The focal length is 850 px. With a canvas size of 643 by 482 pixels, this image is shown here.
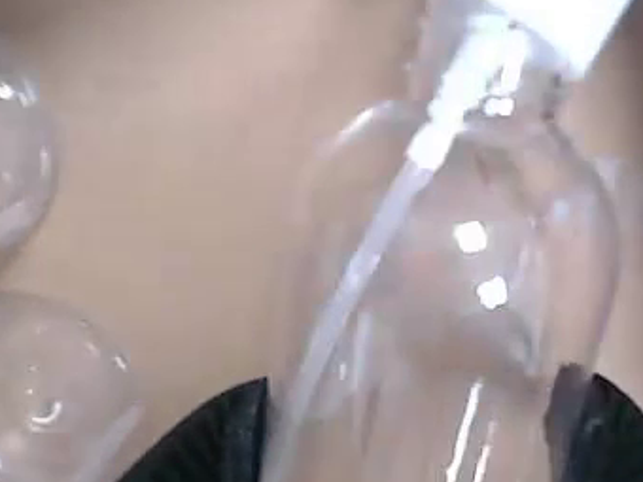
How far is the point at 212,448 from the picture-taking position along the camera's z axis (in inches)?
4.54

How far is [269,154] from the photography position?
0.15 m

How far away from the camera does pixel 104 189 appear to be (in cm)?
15.5

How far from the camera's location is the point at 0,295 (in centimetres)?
16.5

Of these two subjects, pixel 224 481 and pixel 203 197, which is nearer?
pixel 224 481

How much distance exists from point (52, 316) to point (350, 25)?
0.08m

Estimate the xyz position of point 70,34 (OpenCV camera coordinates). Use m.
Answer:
(-0.041, -0.034, 0.152)

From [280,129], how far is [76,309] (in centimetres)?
5.1

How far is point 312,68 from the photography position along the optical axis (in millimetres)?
144

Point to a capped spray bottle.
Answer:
(451, 293)

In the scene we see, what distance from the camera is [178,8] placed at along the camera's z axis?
0.479ft

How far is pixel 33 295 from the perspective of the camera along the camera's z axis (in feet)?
0.54

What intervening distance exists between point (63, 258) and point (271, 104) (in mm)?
48

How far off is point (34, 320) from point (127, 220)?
0.03m

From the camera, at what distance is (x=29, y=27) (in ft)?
0.50

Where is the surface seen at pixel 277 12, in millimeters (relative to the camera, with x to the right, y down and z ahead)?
(-7, -37, 143)

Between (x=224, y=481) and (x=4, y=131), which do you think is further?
(x=4, y=131)
